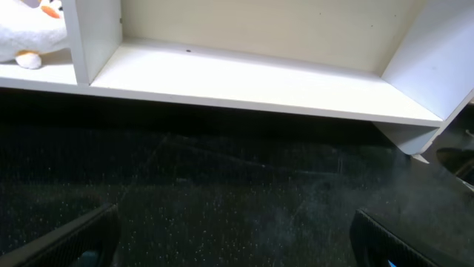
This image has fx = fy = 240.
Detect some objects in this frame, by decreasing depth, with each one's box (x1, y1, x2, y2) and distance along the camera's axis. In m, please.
white shelf: [92, 42, 442, 127]; 0.353 m
white shelf: [0, 50, 77, 88]; 0.295 m
white plush toy: [0, 0, 67, 69]; 0.269 m

